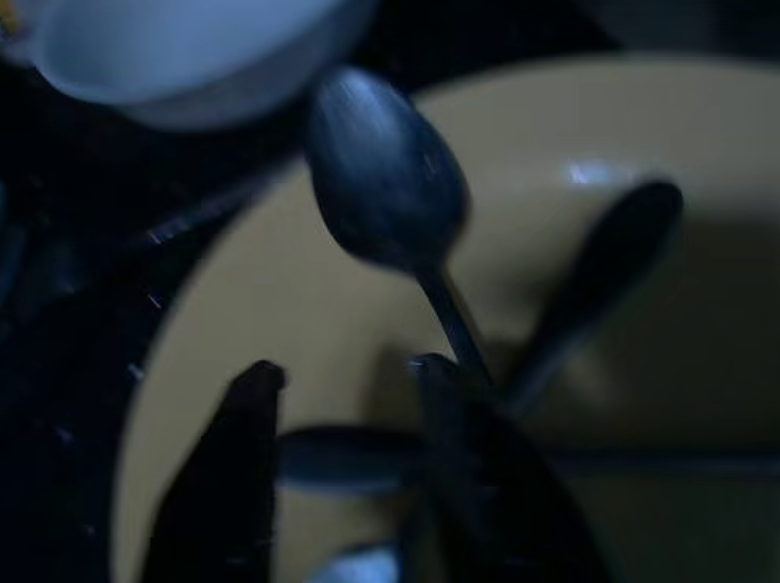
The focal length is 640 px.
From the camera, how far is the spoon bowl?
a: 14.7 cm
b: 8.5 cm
a

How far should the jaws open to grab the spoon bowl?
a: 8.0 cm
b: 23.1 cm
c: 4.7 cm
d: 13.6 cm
c

